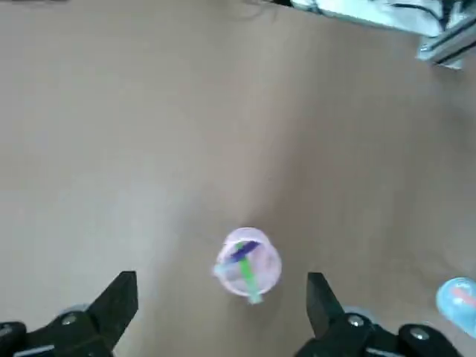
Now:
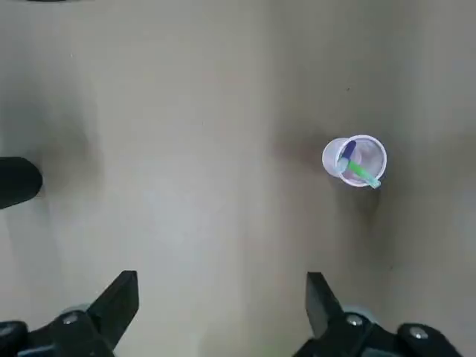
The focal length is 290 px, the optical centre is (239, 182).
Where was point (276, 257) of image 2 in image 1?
[149, 339]
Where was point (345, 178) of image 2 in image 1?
[227, 279]
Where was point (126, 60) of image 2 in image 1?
[44, 79]
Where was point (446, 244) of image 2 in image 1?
out of view
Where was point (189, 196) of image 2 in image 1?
[71, 243]
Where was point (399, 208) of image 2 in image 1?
[301, 323]
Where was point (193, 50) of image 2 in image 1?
[118, 90]
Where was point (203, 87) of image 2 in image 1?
[119, 131]
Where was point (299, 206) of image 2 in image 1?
[189, 288]
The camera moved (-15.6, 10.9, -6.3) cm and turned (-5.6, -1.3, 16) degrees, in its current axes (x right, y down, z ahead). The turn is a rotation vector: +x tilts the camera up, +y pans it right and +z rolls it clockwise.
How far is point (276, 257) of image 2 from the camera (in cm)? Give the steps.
In image 1: (149, 339)
Lens distortion: small
With the camera's turn undone = (149, 339) rotated by (5.6, 1.3, -16) degrees = (201, 320)
Disparity in x = 201 - 276 = -75 px
Pixels from centre = 201 - 239 = -38 px
Depth = (focal length * move right - pixels from centre * move ahead) / disparity = (290 * (-15.6) - (-38) * (-6.3)) / (-75) = (-4524 - 239.4) / (-75) = -4763.4 / (-75) = 63.5 cm
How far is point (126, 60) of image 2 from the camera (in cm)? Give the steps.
In image 1: (44, 79)
Lens distortion: small
With the camera's turn undone = (44, 79) rotated by (5.6, 1.3, -16) degrees = (23, 107)
Disparity in x = 23 - 126 = -103 px
Pixels from centre = 23 - 239 = -216 px
Depth = (focal length * move right - pixels from centre * move ahead) / disparity = (290 * (-15.6) - (-216) * (-6.3)) / (-103) = (-4524 - 1360.8) / (-103) = -5884.8 / (-103) = 57.1 cm
